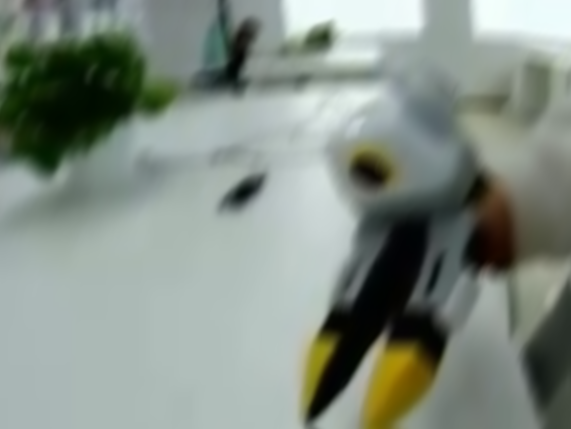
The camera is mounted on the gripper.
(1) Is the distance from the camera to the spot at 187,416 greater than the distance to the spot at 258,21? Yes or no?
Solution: no
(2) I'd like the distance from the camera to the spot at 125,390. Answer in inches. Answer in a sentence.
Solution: The camera is separated from the spot at 125,390 by 13.3 inches.
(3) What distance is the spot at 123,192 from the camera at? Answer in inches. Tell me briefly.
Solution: The spot at 123,192 sits 32.6 inches from the camera.
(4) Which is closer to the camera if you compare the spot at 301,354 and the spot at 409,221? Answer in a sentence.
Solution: Looking at the spot at 301,354 and the spot at 409,221, the camera sits closer to the spot at 409,221.
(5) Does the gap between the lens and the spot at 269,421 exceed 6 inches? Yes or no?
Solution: yes
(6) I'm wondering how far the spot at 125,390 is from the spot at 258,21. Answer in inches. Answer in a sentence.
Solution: The segment joining the spot at 258,21 and the spot at 125,390 has a length of 195.1 inches.
